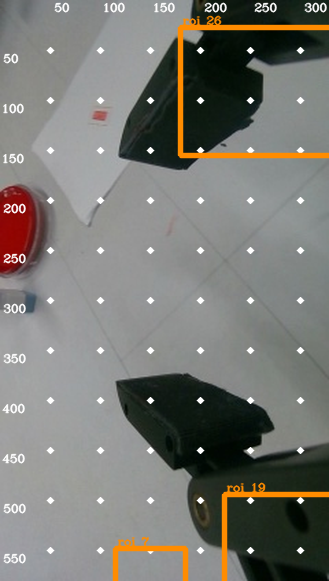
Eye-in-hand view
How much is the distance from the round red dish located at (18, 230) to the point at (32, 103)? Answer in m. 0.127 meters.
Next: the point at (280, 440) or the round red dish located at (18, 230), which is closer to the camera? The point at (280, 440).
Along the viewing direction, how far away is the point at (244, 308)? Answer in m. 0.149 meters.
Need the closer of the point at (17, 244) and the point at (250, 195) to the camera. The point at (250, 195).
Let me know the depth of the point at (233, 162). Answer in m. 0.158 meters.
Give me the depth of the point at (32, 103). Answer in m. 0.271 meters.
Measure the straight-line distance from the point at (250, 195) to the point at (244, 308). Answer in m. 0.059 meters.
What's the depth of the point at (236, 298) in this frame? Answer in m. 0.152 meters.
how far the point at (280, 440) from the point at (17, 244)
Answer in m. 0.230 meters.
